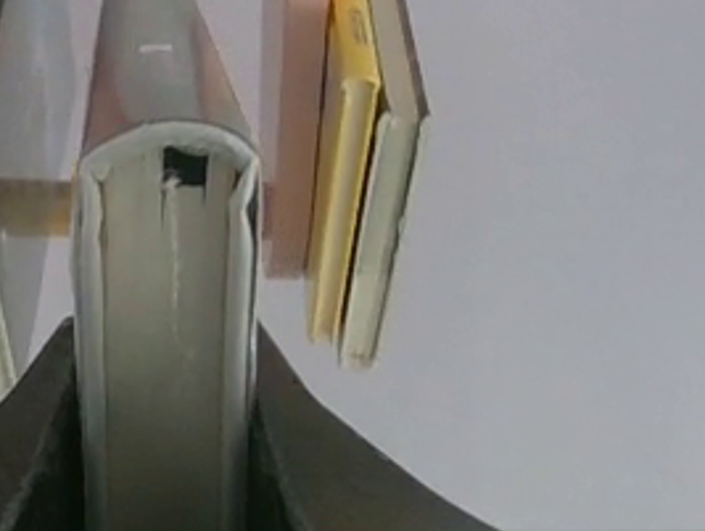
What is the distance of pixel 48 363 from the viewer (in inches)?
4.77

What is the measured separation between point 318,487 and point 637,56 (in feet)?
2.74

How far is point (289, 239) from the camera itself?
0.45m

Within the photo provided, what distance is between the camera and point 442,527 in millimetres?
82

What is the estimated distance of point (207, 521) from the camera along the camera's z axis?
4.07 inches

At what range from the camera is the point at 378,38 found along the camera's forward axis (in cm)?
39.2

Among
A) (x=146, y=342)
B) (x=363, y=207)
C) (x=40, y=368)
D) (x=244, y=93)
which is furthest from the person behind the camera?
(x=244, y=93)

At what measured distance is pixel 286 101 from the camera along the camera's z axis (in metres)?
0.41

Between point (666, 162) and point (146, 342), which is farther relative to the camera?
point (666, 162)

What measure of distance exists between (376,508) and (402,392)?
0.77 m

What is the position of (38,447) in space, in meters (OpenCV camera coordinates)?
(-0.030, 0.017, 0.095)

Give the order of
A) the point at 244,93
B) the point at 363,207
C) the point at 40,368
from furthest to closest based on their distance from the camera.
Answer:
the point at 244,93, the point at 363,207, the point at 40,368

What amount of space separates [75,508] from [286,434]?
0.03m

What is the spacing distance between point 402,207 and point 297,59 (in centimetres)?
6.9

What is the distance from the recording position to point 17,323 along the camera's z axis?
407 millimetres

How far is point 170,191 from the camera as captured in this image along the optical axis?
0.09 metres

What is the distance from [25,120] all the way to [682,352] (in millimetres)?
623

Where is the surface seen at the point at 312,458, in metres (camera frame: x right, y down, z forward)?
(-0.004, 0.018, 0.097)

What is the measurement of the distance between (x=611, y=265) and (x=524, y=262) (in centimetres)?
6.9

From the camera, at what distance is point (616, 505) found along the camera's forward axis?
2.861 ft

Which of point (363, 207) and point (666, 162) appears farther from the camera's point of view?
point (666, 162)

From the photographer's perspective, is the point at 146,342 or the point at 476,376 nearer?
the point at 146,342

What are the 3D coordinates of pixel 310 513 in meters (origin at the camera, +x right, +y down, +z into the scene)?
(-0.004, 0.019, 0.083)
